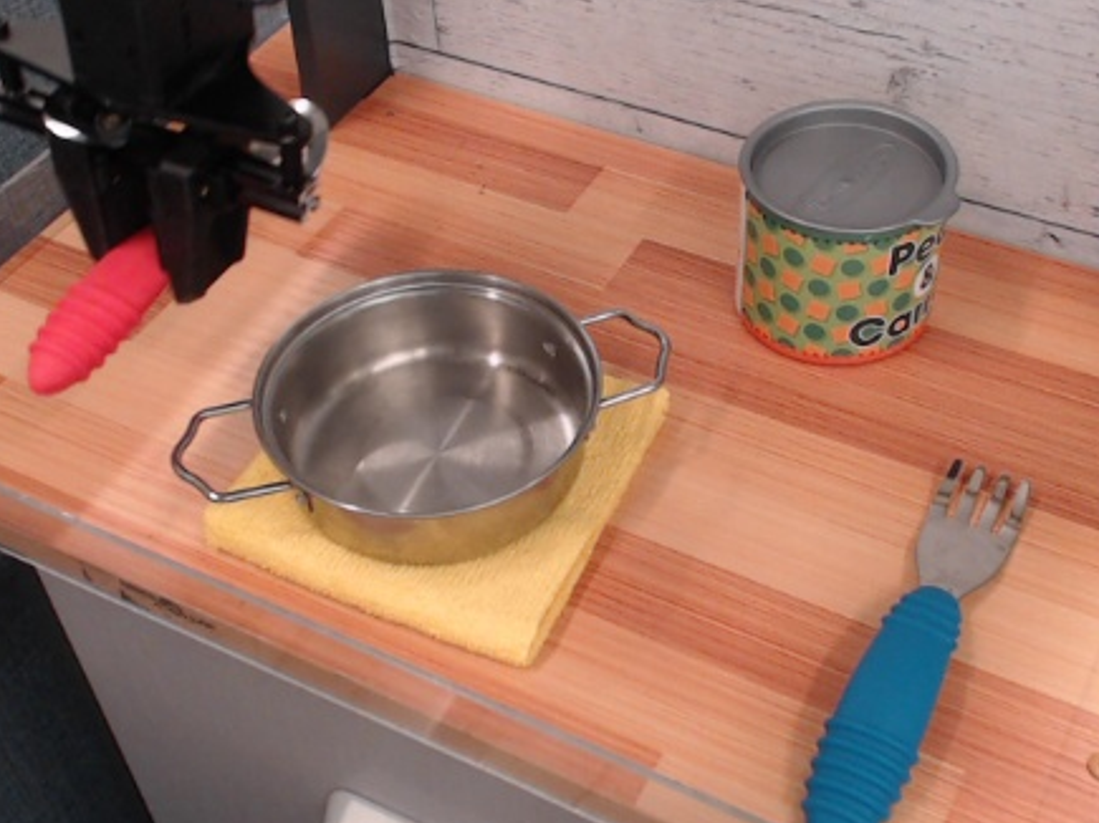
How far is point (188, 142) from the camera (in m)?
0.413
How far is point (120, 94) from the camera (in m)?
0.404
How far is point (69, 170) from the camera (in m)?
0.426
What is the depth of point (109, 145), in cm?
42.7
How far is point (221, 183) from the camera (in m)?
0.419
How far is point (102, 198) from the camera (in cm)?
43.4
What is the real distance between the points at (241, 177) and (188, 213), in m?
0.018
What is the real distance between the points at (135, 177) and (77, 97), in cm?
3.1
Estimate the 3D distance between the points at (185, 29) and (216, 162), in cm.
3.6
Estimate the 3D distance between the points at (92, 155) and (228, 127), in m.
0.049
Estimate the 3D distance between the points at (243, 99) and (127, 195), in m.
0.060
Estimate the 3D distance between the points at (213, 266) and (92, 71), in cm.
6.8
